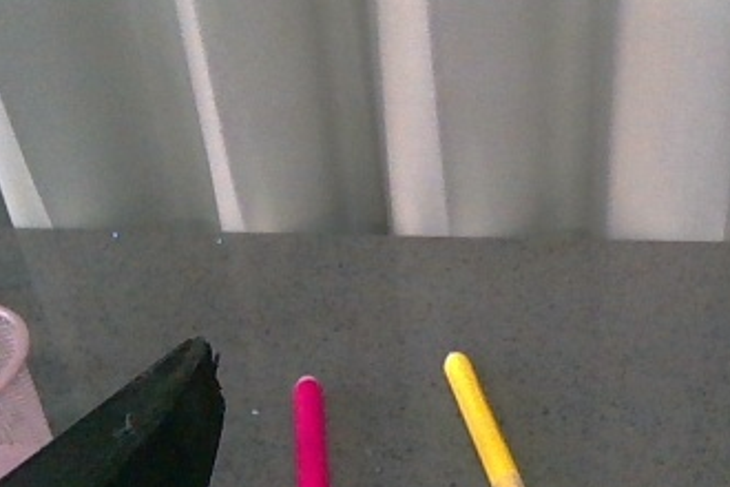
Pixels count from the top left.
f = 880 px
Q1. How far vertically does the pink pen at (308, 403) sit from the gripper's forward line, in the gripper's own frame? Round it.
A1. 0.29 metres down

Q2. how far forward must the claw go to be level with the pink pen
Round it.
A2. About 0.28 metres

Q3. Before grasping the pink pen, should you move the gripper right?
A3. No

